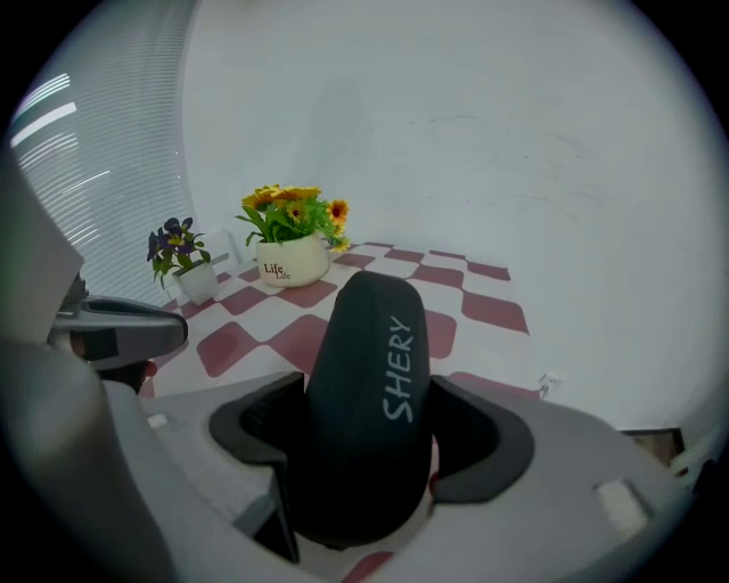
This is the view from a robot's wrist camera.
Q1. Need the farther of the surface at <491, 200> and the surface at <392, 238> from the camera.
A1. The surface at <392, 238>.

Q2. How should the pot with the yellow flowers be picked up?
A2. Grip it by the sides of the pot and keep it upright, without squeezing the flowers or leaves.

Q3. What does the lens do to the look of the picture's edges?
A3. The wide fisheye view bends the scene and leaves the corners black.

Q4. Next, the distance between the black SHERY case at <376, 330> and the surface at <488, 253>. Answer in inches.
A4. 14.7 in.

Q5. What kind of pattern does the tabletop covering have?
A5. It has a wavy checkered pattern in dark red and white.

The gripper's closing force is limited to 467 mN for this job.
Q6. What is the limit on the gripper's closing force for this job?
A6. The closing force is limited to 467 mN.

